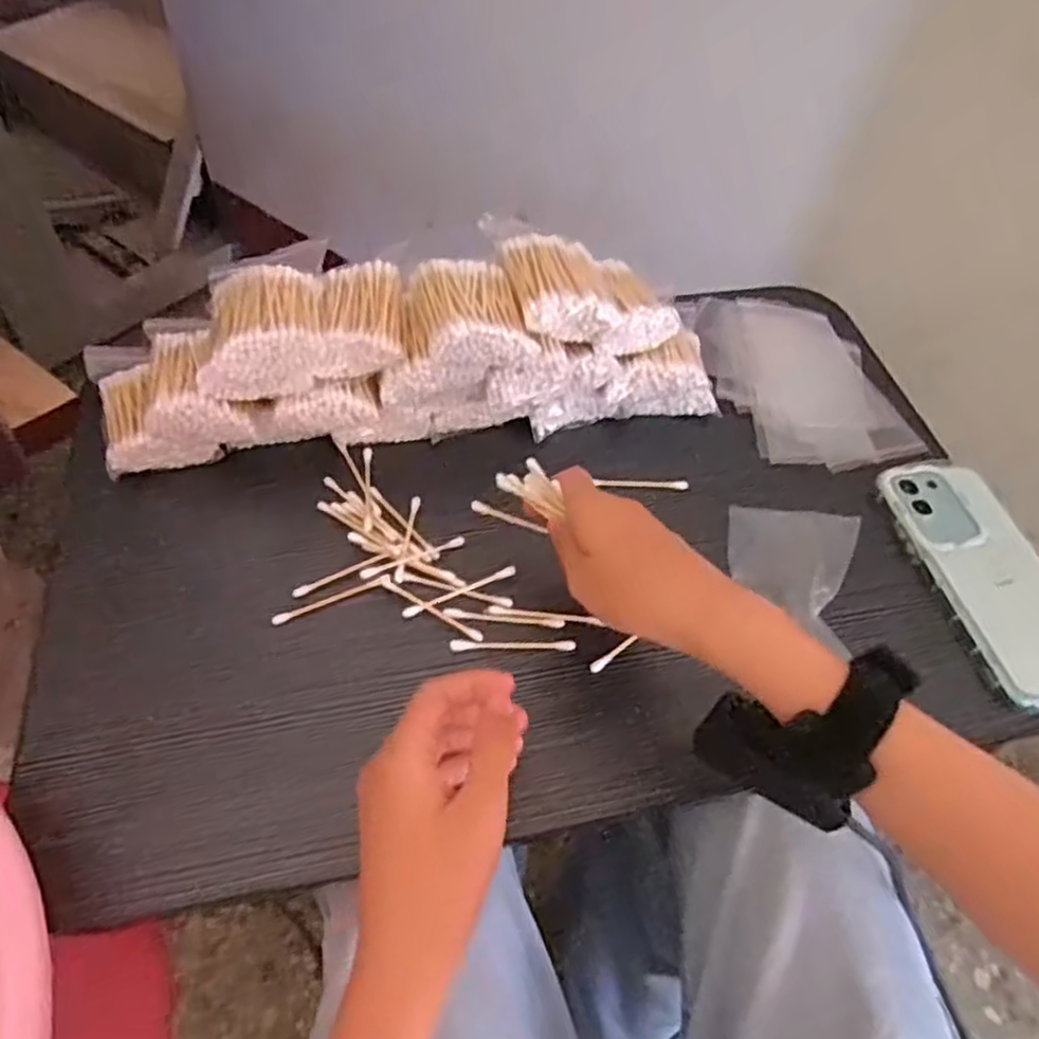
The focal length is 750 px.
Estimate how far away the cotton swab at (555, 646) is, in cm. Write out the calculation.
Endpoints: (449, 646), (575, 646)
Actual size ≈ 7.1 cm
Size in pixels = 575 − 449 = 126 px
Distance from the camera = focal length × actual size / size in pixels = 750 × 7.1 / 126 = 42.3 cm
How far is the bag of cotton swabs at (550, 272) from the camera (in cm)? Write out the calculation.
Endpoints: (518, 220), (578, 344)
Actual size ≈ 8.6 cm
Size in pixels = √((578 − 518)² + (344 − 220)²) = 138 px
Distance from the camera = focal length × actual size / size in pixels = 750 × 8.6 / 138 = 46.7 cm
